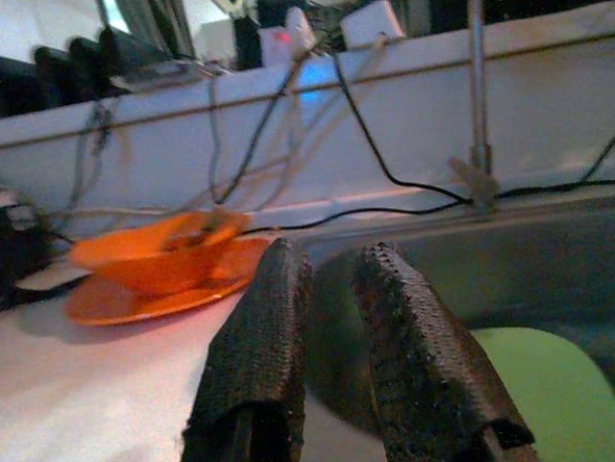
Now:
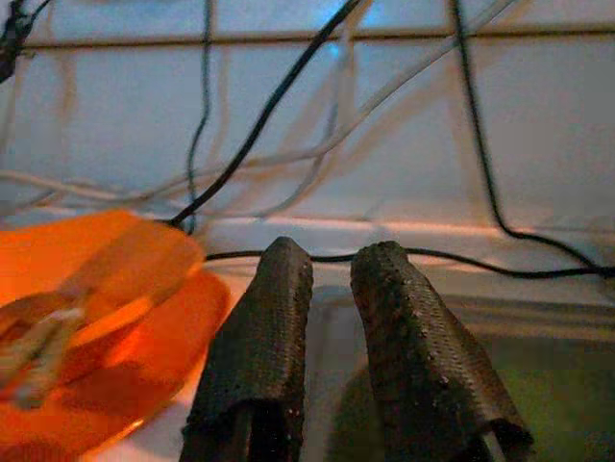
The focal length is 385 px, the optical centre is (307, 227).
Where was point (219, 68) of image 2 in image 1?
[221, 122]
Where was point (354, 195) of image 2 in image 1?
[313, 183]
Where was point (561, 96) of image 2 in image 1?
[413, 105]
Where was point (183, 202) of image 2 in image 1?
[208, 207]
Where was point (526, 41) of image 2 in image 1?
[385, 80]
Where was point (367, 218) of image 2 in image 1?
[324, 197]
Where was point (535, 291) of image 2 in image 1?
[427, 217]
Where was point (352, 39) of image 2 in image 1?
[294, 93]
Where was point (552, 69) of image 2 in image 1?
[403, 92]
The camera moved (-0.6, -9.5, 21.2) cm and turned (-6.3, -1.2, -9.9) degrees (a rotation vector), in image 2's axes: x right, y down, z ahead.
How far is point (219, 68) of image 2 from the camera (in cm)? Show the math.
Same point in image 1: (221, 122)
Lens distortion: small
With the camera's turn undone = (221, 122) rotated by (6.3, 1.2, 9.9) degrees = (250, 62)
Shift in x = 250 - 219 = 31 px
Pixels from centre = 250 - 307 = -57 px
Depth = (focal length * move right - pixels from centre * move ahead) / shift = (385 * (-0.6) - (-57) * 21.2) / 31 = (-231 - (-1208.4)) / 31 = 977.4 / 31 = 31.5 cm
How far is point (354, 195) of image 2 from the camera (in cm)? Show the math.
Same point in image 1: (313, 183)
Lens distortion: small
With the camera's turn undone = (313, 183) rotated by (6.3, 1.2, 9.9) degrees = (333, 142)
Shift in y = 142 - 195 = -53 px
Pixels from centre = 142 - 227 = -85 px
Depth = (focal length * move down - pixels from centre * move ahead) / shift = (385 * (-9.5) - (-85) * 21.2) / (-53) = (-3657.5 - (-1802)) / (-53) = -1855.5 / (-53) = 35.0 cm
